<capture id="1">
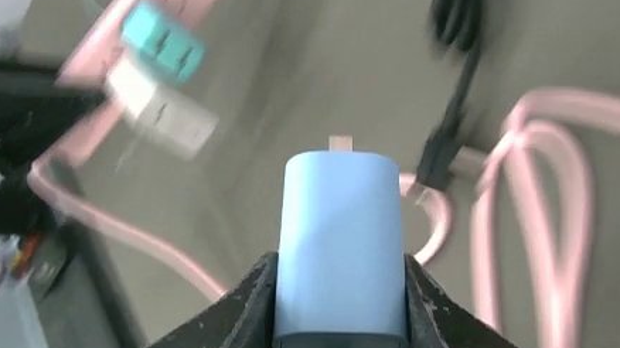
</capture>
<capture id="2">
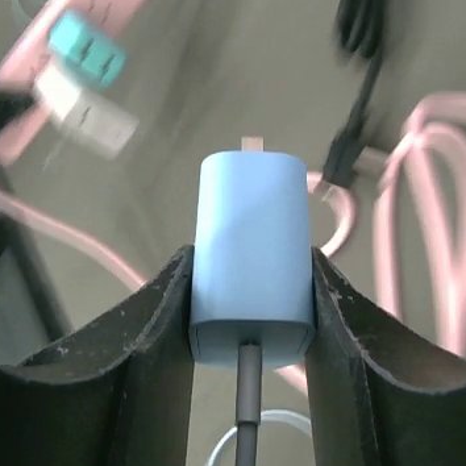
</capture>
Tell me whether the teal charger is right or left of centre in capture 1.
left
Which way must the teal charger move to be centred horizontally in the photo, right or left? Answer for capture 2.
right
